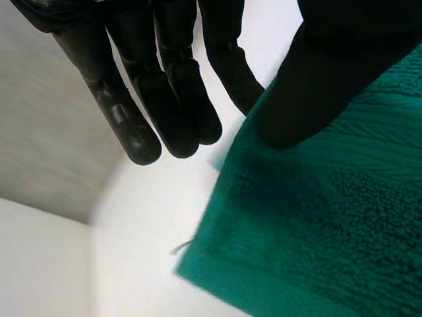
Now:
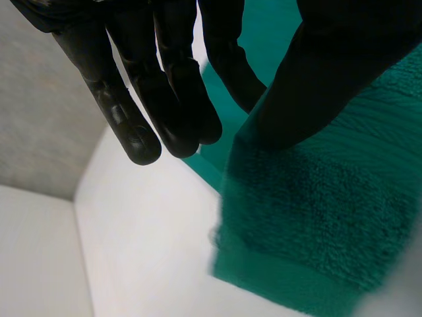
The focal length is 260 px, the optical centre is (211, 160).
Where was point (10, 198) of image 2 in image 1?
[20, 218]
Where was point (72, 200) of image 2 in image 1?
[85, 222]
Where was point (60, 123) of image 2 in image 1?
[81, 139]
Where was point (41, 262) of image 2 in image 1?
[42, 300]
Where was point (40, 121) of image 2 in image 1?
[60, 137]
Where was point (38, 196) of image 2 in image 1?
[50, 216]
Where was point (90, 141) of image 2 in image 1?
[109, 160]
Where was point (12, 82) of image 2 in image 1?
[37, 94]
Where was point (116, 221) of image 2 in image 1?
[131, 258]
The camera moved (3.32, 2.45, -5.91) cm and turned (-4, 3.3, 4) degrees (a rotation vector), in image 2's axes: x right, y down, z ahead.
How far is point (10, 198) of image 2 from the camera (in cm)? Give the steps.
In image 1: (20, 218)
Lens distortion: small
With the camera's turn undone = (20, 218) rotated by (4, -3.3, -4) degrees = (3, 215)
Shift in y = 215 − 198 = 17 px
Pixels from centre = 215 − 160 = 55 px
Depth = (focal length × move down − pixels from centre × move ahead) ÷ shift = (260 × 2.45 − 55 × (-5.91)) ÷ 17 = (637 − (-325.05)) ÷ 17 = 962.05 ÷ 17 = 56.6 cm
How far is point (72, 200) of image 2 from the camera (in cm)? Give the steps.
In image 1: (85, 222)
Lens distortion: small
With the camera's turn undone = (85, 222) rotated by (4, -3.3, -4) degrees = (72, 214)
Shift in y = 214 − 200 = 14 px
Pixels from centre = 214 − 160 = 54 px
Depth = (focal length × move down − pixels from centre × move ahead) ÷ shift = (260 × 2.45 − 54 × (-5.91)) ÷ 14 = (637 − (-319.14)) ÷ 14 = 956.14 ÷ 14 = 68.3 cm
